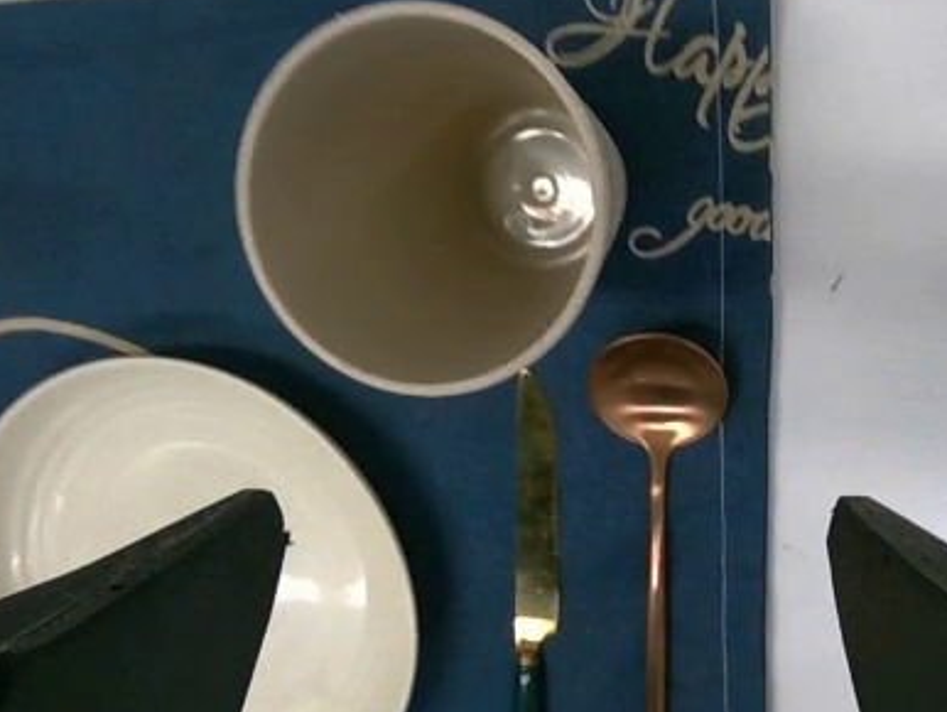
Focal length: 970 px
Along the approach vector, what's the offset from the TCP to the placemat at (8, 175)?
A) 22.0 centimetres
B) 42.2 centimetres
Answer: A
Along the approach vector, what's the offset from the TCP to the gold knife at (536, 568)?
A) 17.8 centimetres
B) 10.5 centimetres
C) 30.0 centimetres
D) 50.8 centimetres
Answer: B
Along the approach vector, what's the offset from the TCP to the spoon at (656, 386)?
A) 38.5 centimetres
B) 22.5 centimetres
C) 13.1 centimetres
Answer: C
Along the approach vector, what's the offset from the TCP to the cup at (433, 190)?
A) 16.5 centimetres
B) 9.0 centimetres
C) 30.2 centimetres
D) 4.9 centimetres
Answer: A
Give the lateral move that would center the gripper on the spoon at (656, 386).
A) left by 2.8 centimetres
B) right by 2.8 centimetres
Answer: B
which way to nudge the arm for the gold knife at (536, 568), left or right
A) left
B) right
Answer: A
